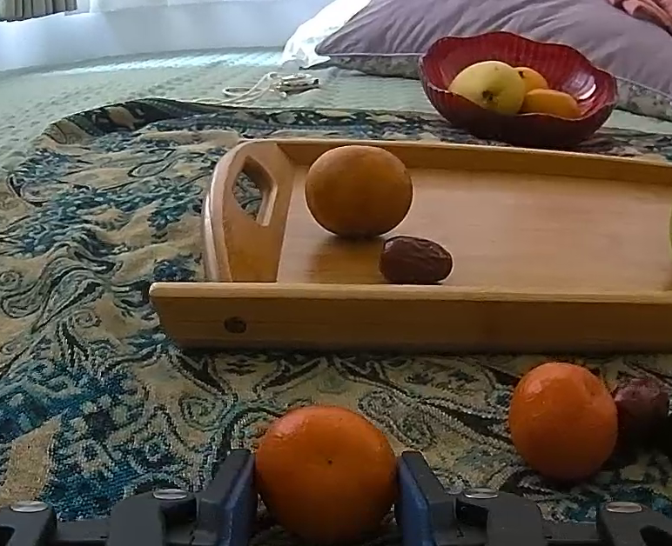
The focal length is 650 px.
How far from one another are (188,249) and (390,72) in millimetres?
847

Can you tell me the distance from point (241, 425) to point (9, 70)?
5.957 feet

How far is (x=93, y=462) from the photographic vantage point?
0.174 metres

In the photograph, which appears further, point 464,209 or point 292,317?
point 464,209

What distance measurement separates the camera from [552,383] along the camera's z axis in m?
0.176

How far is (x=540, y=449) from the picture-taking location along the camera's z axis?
0.561ft

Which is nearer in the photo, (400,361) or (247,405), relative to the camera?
(247,405)

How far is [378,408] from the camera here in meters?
0.203

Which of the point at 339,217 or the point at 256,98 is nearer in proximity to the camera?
the point at 339,217

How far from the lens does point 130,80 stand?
114.2 centimetres

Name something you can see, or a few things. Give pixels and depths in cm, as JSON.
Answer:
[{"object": "wooden tray", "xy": [534, 313], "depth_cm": 23.3}, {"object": "orange", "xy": [325, 476], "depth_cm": 13.6}, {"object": "date", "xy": [414, 261], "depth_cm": 27.0}, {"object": "red bowl", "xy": [517, 117], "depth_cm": 59.3}, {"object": "purple pillow", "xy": [508, 13], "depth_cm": 100.7}]

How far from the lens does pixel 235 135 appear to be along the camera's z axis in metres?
0.549

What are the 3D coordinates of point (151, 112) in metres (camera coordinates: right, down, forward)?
(-0.193, -0.170, 0.650)

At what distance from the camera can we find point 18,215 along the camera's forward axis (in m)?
0.388

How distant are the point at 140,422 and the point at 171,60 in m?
1.424

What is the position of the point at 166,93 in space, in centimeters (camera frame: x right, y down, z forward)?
(-25.4, -27.3, 93.3)

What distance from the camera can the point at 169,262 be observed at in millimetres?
305

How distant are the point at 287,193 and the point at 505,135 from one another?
307 millimetres
